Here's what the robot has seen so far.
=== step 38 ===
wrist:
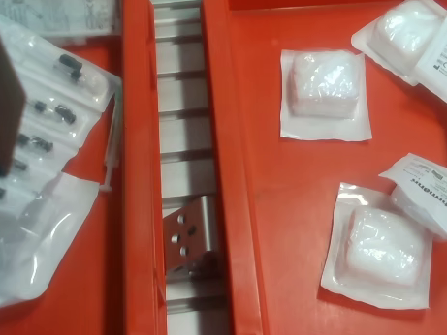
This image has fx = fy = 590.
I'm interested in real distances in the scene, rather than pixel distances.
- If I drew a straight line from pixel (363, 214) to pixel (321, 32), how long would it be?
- Around 19.3 cm, point to point.
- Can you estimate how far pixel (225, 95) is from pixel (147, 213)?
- The distance is about 9.9 cm.
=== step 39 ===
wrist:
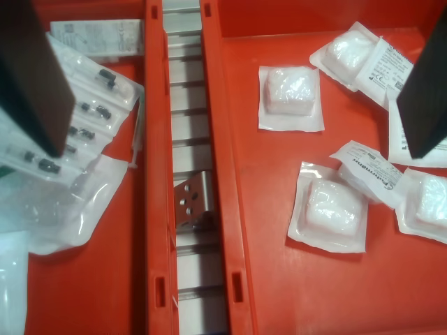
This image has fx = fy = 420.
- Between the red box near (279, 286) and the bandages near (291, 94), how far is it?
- About 19.9 cm, straight-line.
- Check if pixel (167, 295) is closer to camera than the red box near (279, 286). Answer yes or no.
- Yes
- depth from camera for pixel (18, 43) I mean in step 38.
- It's 48.0 cm away.
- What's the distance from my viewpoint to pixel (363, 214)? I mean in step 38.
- It's roughly 40.0 cm from the lens.
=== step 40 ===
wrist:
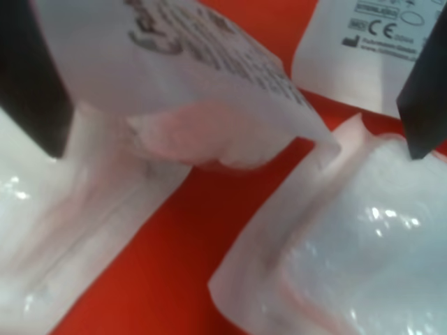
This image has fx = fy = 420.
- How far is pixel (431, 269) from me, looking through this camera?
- It's about 8.8 cm away.
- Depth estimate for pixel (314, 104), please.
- Roughly 13.7 cm from the viewpoint.
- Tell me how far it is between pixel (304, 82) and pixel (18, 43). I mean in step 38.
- Best guess: 23.0 cm.
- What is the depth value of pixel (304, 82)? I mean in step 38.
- 46.2 cm.
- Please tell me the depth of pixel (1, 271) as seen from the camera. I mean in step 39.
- About 37.2 cm.
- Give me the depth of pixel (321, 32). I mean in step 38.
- That's 52.1 cm.
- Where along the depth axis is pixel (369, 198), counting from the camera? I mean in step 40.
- Looks like 9.8 cm.
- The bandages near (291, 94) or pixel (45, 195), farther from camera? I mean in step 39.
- The bandages near (291, 94) sit farther back.
